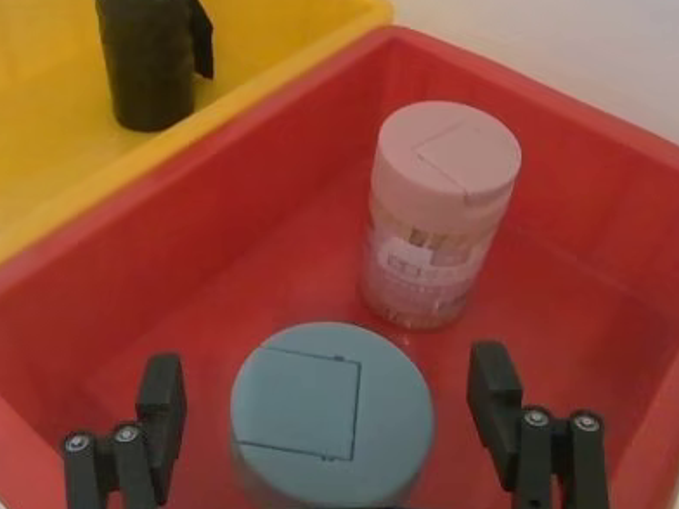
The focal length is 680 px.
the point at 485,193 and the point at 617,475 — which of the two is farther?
the point at 485,193

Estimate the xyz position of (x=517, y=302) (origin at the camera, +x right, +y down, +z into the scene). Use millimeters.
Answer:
(76, 20, 297)

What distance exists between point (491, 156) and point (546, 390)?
3.89 inches

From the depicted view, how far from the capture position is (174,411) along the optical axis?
0.525ft

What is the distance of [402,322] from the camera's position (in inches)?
10.89

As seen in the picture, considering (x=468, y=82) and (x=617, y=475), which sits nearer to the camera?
(x=617, y=475)

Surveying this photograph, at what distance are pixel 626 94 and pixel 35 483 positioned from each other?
322 millimetres

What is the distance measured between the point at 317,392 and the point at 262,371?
1.5cm

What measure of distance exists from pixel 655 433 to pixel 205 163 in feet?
0.536

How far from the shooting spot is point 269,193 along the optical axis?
11.29 inches

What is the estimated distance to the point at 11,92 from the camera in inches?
14.03

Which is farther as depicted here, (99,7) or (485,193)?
(99,7)

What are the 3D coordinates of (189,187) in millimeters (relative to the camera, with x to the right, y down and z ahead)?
(-54, -24, 241)

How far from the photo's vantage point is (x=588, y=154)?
0.278 m

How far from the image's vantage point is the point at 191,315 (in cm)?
27.5

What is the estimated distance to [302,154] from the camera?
11.49 inches

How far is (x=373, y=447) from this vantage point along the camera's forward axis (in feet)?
0.519
